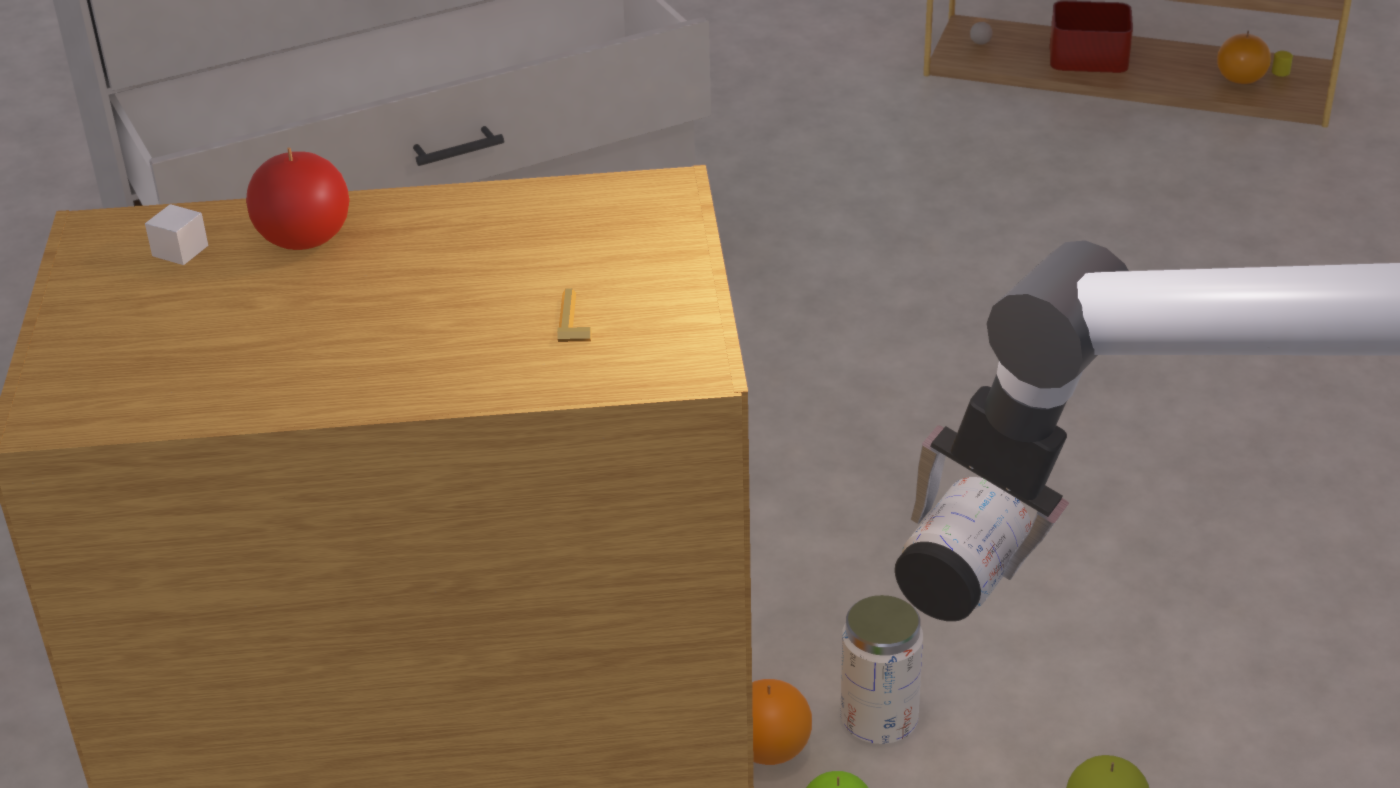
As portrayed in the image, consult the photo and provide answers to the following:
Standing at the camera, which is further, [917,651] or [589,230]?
[917,651]

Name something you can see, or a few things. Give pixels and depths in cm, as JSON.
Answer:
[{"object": "jar", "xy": [961, 549], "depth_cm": 162.0}, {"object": "cube", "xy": [176, 234], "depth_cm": 146.9}]

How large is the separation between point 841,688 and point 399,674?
0.632 meters

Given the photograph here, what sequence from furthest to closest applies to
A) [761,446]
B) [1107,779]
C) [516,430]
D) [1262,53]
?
[1262,53]
[761,446]
[1107,779]
[516,430]

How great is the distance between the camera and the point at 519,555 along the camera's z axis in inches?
55.44

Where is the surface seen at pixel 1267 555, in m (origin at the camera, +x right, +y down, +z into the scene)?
(0.617, 0.176, 2.188)

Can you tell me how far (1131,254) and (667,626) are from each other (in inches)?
54.54

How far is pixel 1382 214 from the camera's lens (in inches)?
107.26

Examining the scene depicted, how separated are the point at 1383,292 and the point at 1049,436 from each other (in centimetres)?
32.8

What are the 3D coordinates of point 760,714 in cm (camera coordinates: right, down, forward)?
(5.8, 30.6, 192.2)

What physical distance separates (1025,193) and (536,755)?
1491mm

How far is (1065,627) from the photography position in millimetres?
2107

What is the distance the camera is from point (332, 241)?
1506mm

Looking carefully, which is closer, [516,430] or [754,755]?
[516,430]

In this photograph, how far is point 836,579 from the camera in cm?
217.5

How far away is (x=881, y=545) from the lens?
2.217m

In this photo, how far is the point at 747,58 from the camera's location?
3.126m

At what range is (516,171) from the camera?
2.385 meters
